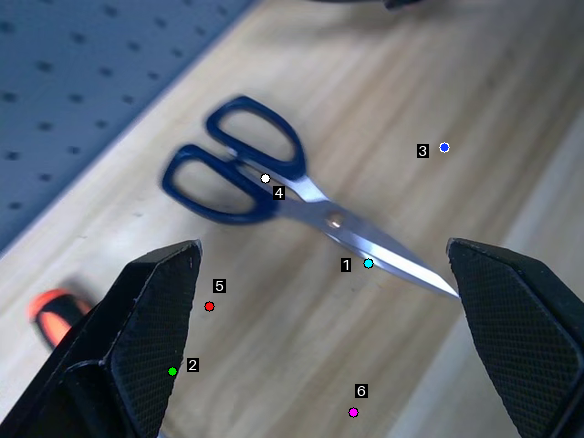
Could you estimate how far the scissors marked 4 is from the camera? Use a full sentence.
The estimated depth of the scissors marked 4 from the camera is 21.5 centimetres.

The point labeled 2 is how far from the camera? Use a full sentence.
The camera's distance to the point labeled 2 comes out to 8.0 centimetres.

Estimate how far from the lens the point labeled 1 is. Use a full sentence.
The estimated depth of the point labeled 1 from the camera is 18.7 centimetres.

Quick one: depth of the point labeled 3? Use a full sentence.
The camera's distance to the point labeled 3 comes out to 20.5 centimetres.

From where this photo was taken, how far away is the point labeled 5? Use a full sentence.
The point labeled 5 appears at a camera distance of 19.3 centimetres.

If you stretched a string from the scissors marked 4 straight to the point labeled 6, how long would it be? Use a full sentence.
Between the scissors marked 4 and the point labeled 6, the distance is 13.2 centimetres.

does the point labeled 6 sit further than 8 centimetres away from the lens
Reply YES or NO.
YES.

